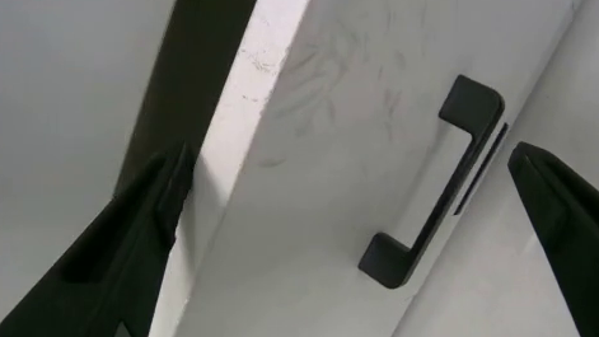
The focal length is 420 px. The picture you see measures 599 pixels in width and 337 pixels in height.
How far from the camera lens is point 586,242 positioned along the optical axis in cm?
8.7

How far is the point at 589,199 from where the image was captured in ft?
0.30

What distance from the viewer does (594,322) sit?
8.4 cm

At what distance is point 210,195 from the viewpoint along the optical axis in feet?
0.38

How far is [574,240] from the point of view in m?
0.09

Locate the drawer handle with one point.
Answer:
[447,195]

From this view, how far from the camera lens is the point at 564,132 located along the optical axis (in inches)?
17.70

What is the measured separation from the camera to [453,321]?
526 millimetres
